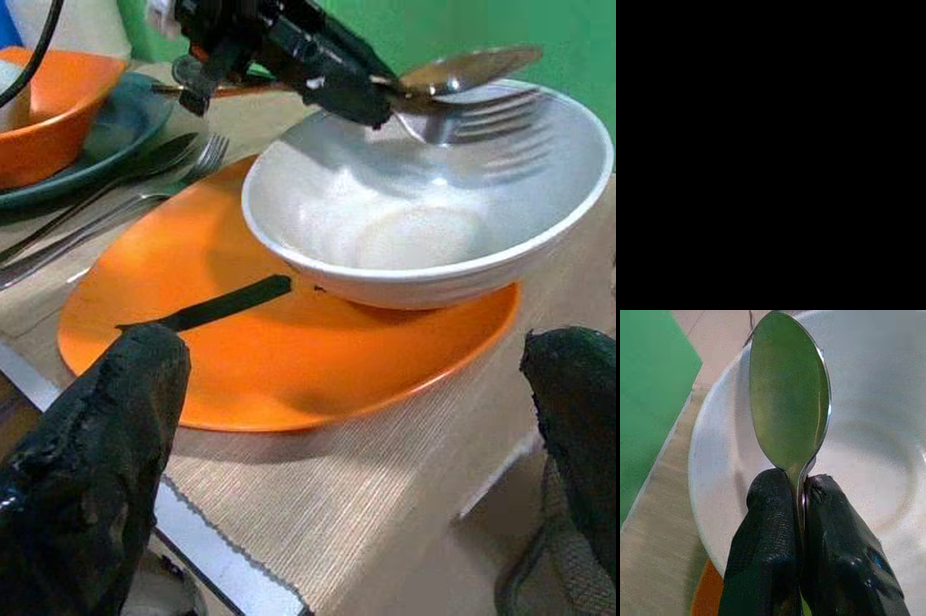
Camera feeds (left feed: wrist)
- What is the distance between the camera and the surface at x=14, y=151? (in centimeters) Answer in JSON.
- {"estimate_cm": 34}
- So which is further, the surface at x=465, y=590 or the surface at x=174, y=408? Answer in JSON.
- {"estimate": "surface at x=465, y=590"}
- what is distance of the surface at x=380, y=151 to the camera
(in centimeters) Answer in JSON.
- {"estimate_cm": 27}
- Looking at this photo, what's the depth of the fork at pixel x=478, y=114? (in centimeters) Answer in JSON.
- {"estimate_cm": 25}
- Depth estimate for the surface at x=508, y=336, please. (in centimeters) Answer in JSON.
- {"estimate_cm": 23}
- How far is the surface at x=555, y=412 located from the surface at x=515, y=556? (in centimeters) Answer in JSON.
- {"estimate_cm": 82}
